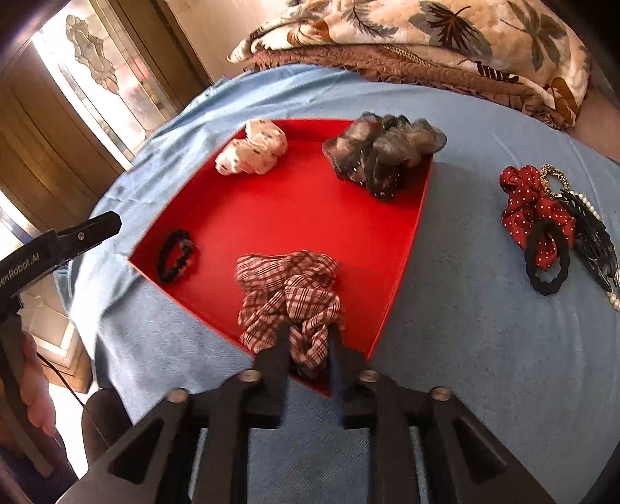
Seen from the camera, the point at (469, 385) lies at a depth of 0.105 metres.
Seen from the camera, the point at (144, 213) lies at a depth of 0.294 metres.
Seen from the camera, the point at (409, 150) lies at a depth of 0.139 metres.
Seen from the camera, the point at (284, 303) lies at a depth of 0.123 metres.
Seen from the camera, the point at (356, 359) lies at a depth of 0.087 metres.
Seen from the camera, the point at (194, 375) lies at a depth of 0.151 metres.
